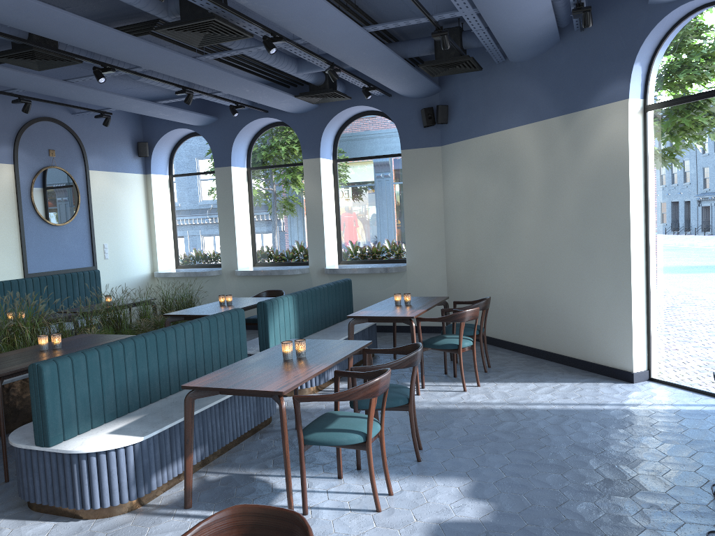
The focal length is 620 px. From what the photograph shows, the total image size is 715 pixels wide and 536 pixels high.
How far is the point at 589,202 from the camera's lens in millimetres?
6268

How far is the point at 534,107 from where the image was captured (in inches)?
272

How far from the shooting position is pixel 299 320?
6.61m

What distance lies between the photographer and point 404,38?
25.0ft

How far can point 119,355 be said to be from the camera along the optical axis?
4.15 metres

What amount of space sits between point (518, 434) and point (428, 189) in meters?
4.82

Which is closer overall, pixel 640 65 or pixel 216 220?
pixel 640 65

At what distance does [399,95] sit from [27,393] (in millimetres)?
6088

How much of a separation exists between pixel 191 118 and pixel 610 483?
7.98m

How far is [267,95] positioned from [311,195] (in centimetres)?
187

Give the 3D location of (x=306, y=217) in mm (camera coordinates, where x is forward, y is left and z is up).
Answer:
(10181, 844, 832)

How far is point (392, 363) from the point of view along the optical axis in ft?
13.5

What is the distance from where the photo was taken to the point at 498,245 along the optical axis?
7.71m

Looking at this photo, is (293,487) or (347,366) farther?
(347,366)

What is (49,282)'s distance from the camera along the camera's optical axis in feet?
28.4

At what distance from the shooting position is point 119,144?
398 inches

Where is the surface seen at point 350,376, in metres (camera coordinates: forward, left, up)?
(3.98, 0.04, -0.70)

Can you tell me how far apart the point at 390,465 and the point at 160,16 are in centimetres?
426

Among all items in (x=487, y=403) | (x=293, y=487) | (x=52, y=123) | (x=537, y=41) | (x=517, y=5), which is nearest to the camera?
(x=293, y=487)

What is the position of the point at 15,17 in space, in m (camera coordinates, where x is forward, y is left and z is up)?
(4.77, 2.63, 1.93)

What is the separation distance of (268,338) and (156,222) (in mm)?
5598

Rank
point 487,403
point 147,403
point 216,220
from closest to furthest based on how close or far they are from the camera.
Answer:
point 147,403 → point 487,403 → point 216,220

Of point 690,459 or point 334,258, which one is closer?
point 690,459
